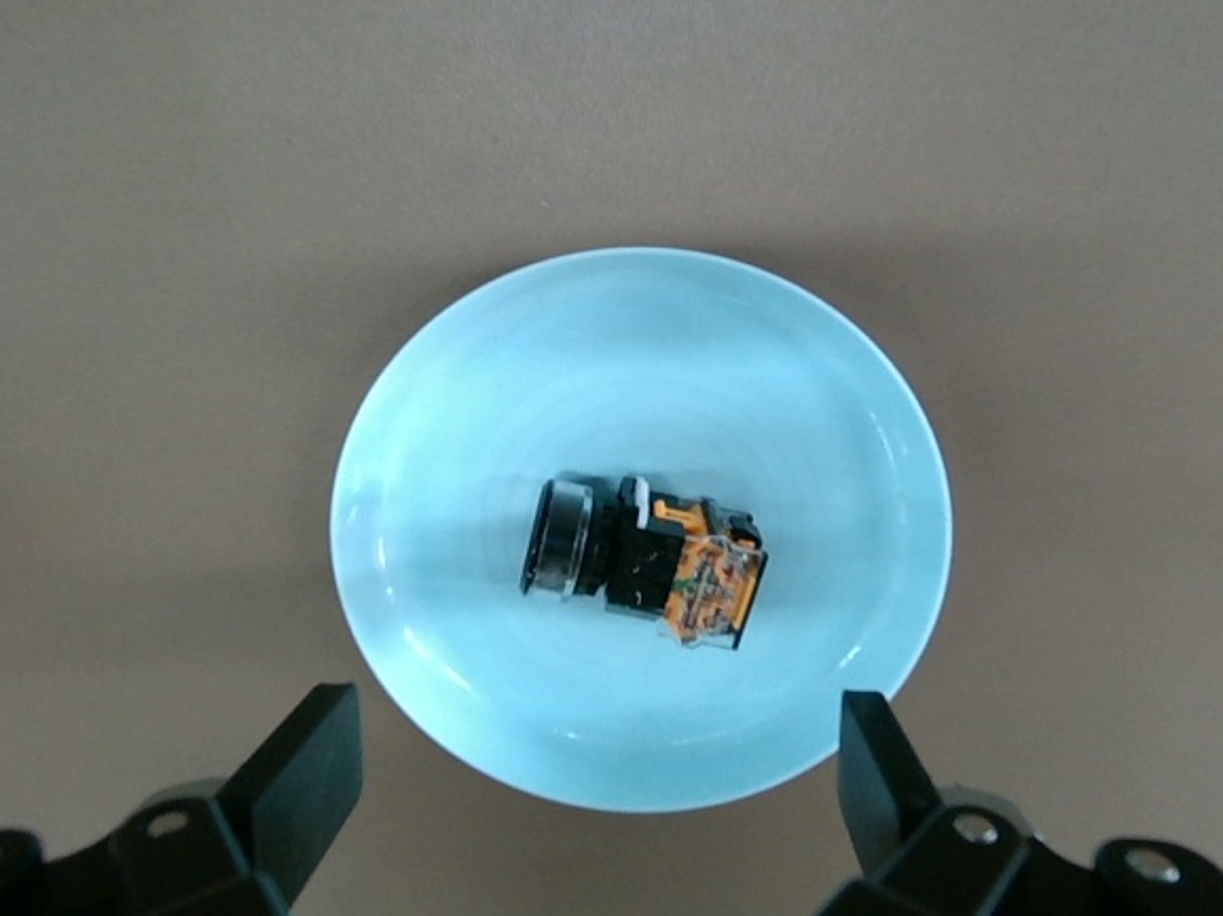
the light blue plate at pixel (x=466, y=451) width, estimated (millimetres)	185
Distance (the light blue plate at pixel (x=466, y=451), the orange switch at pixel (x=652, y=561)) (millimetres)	68
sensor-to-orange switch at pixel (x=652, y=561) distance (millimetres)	233
